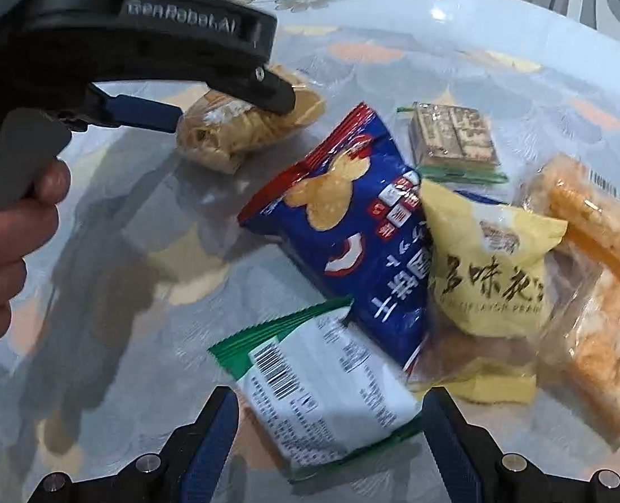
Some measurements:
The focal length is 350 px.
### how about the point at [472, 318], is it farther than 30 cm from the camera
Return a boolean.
false

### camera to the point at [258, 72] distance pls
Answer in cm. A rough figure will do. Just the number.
13

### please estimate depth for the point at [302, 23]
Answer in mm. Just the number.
296

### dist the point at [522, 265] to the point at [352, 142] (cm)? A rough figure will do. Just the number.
9

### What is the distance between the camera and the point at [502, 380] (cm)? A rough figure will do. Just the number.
13

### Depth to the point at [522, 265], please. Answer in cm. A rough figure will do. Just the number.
11

